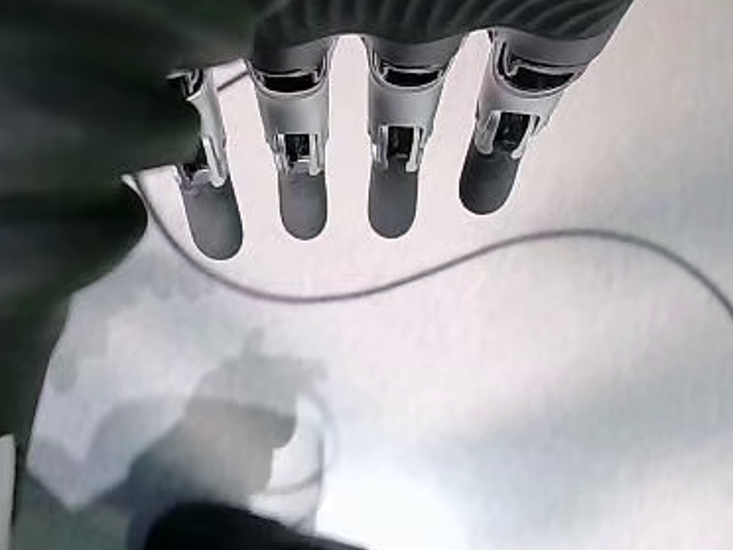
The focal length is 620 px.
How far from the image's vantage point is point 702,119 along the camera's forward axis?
2.228 ft

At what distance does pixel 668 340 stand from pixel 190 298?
17.59 inches

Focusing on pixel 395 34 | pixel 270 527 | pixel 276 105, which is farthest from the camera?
pixel 270 527

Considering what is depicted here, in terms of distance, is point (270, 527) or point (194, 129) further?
point (270, 527)

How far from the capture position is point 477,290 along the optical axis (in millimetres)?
587

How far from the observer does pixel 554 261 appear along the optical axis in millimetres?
608

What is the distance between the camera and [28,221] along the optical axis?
1.87 inches

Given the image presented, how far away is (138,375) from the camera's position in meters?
0.517

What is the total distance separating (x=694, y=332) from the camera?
0.610 metres

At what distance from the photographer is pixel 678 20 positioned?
2.339 ft

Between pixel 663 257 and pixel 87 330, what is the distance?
53.8cm

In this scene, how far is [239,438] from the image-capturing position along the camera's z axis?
515 mm

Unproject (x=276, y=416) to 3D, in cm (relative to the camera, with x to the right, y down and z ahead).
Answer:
(-7.8, 12.3, 52.6)

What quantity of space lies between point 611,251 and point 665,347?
10.4 centimetres

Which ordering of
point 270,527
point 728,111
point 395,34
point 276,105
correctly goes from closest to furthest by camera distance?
point 395,34 → point 276,105 → point 270,527 → point 728,111

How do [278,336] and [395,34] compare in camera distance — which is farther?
[278,336]

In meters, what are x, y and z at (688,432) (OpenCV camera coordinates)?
(0.298, 0.147, 0.579)

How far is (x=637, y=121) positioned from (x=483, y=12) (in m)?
0.635

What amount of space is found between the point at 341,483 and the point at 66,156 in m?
0.507

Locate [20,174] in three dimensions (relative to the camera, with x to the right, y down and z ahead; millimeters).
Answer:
(-25, -7, 45)

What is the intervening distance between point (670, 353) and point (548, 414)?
0.136 m

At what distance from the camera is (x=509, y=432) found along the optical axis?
55.3 centimetres

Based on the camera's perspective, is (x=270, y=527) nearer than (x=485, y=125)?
No
